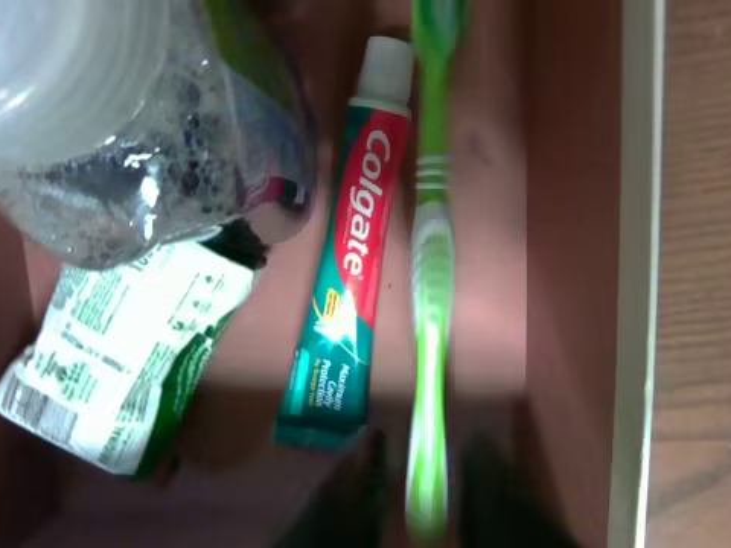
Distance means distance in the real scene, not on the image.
The estimated distance from the point at (687, 44) to the point at (26, 501) is 11.5 inches.
Along the camera's viewing axis, the point at (411, 121) is 6.9 inches out.
Measured from the camera, the point at (626, 466) is 4.0 inches away.
A straight line from the point at (311, 384) to the point at (311, 299) would be 1.2 inches long.
The point at (311, 299) lies at roughly 7.1 inches from the camera.
Measured from the camera, the closer of the point at (609, 393) and the point at (311, 384) is the point at (609, 393).
The point at (411, 121) lies at a distance from the point at (626, 466) of about 5.0 inches.
The distance from the camera to the point at (26, 501) comes out to 7.5 inches.
